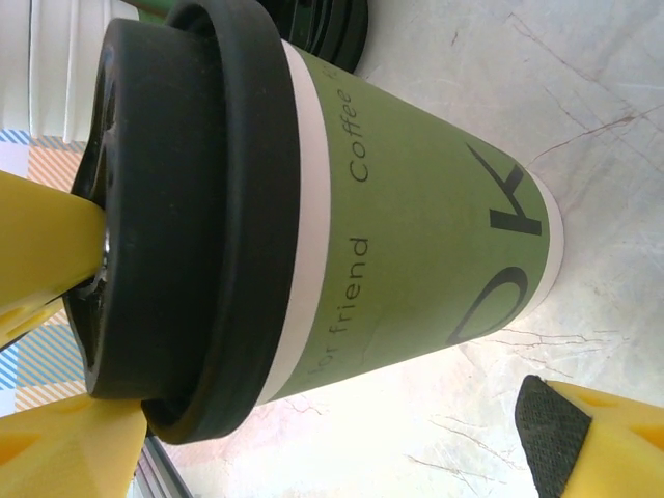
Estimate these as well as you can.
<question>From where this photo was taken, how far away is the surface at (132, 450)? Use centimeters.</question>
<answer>roughly 8.8 cm</answer>
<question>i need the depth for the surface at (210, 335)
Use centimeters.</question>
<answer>roughly 6.2 cm</answer>
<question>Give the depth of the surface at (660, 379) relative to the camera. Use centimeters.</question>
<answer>roughly 10.3 cm</answer>
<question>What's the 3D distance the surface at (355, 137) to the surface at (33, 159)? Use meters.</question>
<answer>roughly 0.688 m</answer>
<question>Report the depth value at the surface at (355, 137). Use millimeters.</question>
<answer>roughly 71 mm</answer>
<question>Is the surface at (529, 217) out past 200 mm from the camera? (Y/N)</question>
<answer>N</answer>
